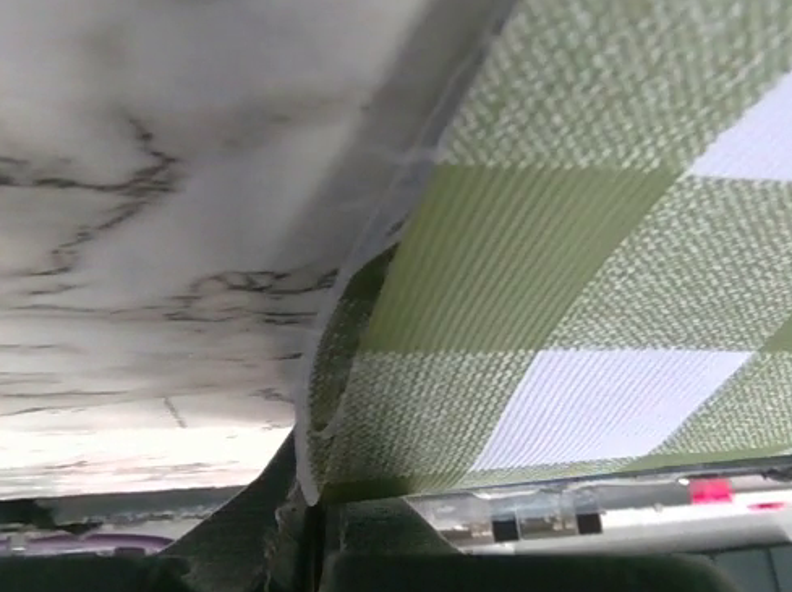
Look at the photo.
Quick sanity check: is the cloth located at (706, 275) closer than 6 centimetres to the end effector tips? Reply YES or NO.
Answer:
NO
